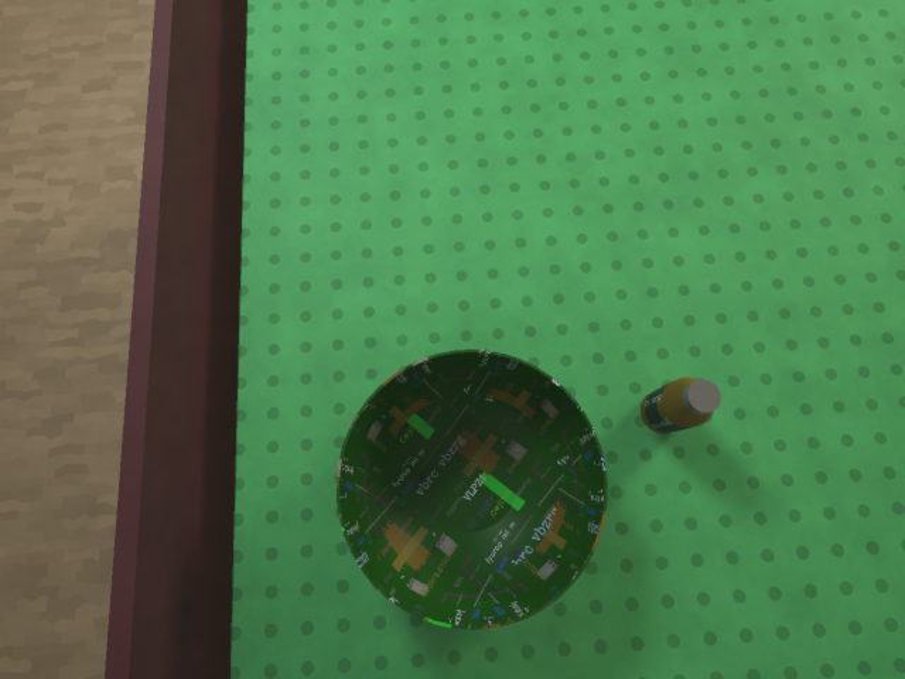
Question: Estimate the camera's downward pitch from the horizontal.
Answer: 75°

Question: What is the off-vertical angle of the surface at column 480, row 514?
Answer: 90°

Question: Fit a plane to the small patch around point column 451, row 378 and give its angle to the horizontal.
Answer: 60°

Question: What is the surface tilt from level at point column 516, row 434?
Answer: 36°

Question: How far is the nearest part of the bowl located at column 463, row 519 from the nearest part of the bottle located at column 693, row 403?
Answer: 3.3 inches

